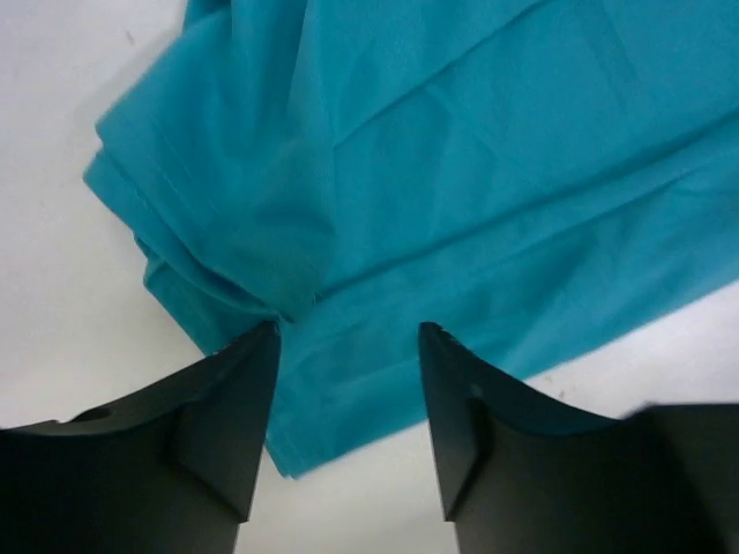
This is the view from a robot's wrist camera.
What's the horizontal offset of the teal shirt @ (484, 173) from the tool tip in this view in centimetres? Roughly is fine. right by 6 centimetres
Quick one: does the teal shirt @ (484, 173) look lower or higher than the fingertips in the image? higher
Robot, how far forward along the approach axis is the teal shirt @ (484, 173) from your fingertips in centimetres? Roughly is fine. roughly 8 centimetres
